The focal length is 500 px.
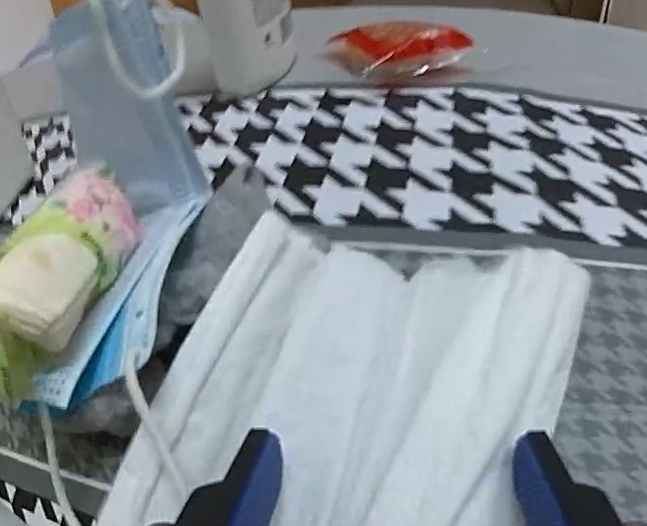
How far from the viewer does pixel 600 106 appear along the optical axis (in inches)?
9.45

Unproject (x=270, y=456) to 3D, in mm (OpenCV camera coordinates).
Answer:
(-13, 43, 106)

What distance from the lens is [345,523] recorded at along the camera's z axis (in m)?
0.11

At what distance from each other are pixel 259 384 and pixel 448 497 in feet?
0.20

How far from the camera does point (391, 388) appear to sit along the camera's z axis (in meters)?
0.13

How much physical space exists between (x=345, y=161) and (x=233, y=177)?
0.06 m

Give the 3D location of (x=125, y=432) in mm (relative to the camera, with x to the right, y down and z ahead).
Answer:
(-60, 48, 132)

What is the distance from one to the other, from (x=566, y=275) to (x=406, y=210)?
0.232 ft

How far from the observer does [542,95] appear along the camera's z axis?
251 millimetres

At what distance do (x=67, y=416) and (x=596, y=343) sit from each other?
0.16 meters

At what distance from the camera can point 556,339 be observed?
0.429 feet

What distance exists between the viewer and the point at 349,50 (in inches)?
11.36

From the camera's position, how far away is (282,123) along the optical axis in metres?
0.26

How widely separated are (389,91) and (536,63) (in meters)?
0.10

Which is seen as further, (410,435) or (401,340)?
(401,340)

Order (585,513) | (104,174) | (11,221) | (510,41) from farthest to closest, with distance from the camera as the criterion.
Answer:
(510,41), (11,221), (104,174), (585,513)

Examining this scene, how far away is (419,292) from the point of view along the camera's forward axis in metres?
0.15

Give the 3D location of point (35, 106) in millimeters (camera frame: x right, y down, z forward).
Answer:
(-249, -136, 359)

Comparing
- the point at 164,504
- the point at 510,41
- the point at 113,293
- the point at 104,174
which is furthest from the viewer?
the point at 510,41

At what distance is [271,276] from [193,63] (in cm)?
25.9

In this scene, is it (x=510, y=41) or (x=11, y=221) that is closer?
(x=11, y=221)

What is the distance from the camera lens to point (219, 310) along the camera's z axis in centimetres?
14.2
